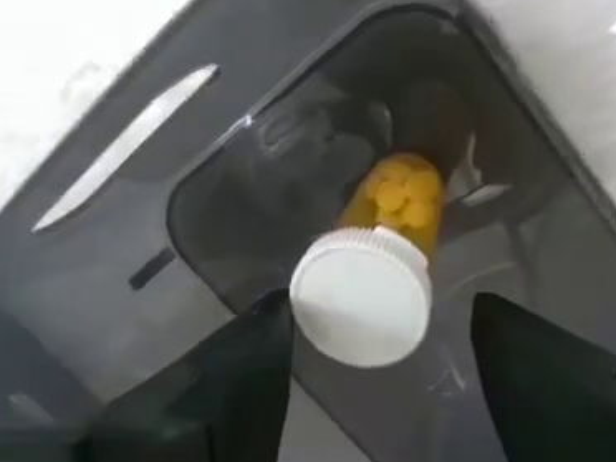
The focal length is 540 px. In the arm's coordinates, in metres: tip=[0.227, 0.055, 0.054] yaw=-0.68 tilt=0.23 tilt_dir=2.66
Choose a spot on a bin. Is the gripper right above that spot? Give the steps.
Bin: pixel (217, 116)
Going straight down, the gripper lands at: (385, 314)
Error right in the image: about -0.062 m
Error up in the image: about 0.026 m
Image right, in the arm's axes = (cos(yaw), sin(yaw)) = (cos(-0.68), sin(-0.68)) = (0.778, -0.629)
Image up, in the arm's axes = (-sin(yaw), cos(yaw)) = (0.629, 0.778)
Move = error right * image right + error up * image up = -0.062 * (0.778, -0.629) + 0.026 * (0.629, 0.778) = (-0.032, 0.059) m
Goal = tip + move = (0.227, 0.055) + (-0.032, 0.059) = (0.195, 0.114) m
Length of the move = sqrt((-0.032)^2 + 0.059^2) = 0.067 m
Lined up (within 0.02 m)? 0.067 >= 0.02, so no
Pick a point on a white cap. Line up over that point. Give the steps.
White cap: pixel (365, 298)
Going straight down, the gripper lands at: (385, 314)
Error right in the image: about -0.003 m
Error up in the image: about 0.007 m
Image right, in the arm's axes = (cos(yaw), sin(yaw)) = (cos(-0.68), sin(-0.68)) = (0.778, -0.629)
Image up, in the arm's axes = (-sin(yaw), cos(yaw)) = (0.629, 0.778)
Move = error right * image right + error up * image up = -0.003 * (0.778, -0.629) + 0.007 * (0.629, 0.778) = (0.002, 0.007) m
Goal = tip + move = (0.227, 0.055) + (0.002, 0.007) = (0.229, 0.062) m
Length of the move = sqrt(0.002^2 + 0.007^2) = 0.007 m
Lined up before moving (within 0.02 m)? 0.007 < 0.02, so yes
